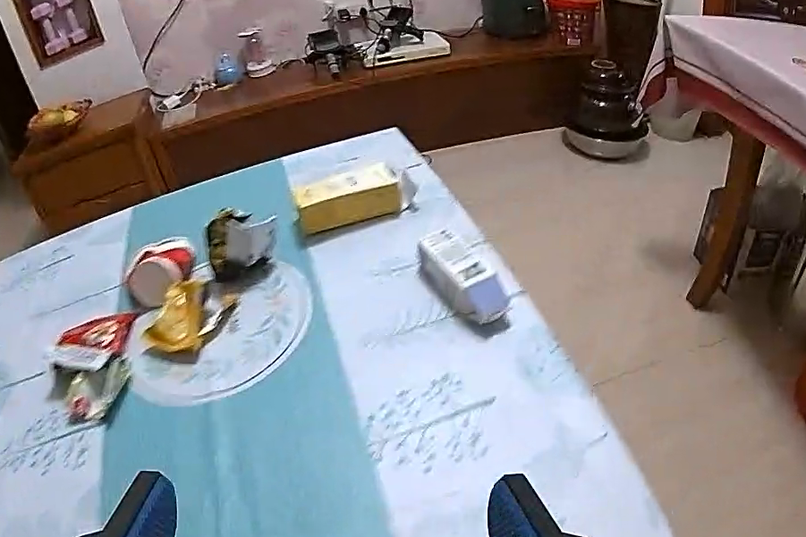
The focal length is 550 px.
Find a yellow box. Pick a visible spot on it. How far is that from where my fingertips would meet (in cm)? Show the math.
Where the fingertips would meet: pixel (331, 485), depth ≈ 12.9 cm
Yellow box: pixel (353, 196), depth ≈ 64.4 cm
Forward = object depth - fingertip depth = 64.4 - 12.9 = 51.5 cm
Right of the fingertips ≈ 3.1 cm
Down from the fingertips ≈ -20.2 cm
Distance = √(forward² + right² + down²) = √(51.5² + 3.1² + (-20.2)²) = 55.4 cm
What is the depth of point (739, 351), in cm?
127.8
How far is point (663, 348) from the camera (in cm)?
133.6
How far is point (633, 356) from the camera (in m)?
1.338
